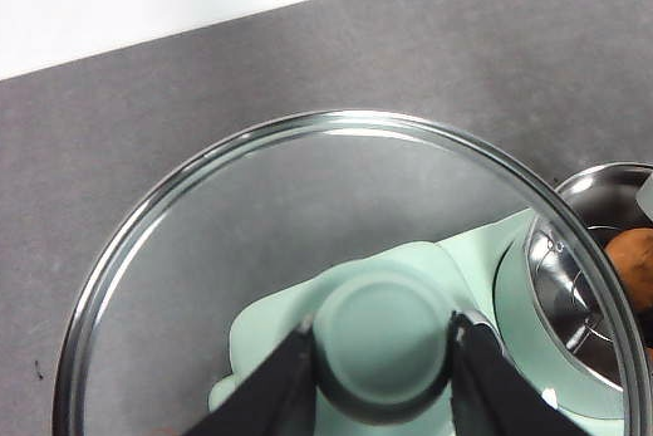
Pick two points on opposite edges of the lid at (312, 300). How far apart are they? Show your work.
Actual size: about 15.1 cm
Opposite edges: (77, 308), (620, 290)
Size in the image = sqrt((620 - 77)^2 + (308 - 290)^2) = 543 px
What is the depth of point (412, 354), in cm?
11.1
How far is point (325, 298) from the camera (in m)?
0.119
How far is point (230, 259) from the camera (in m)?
0.479
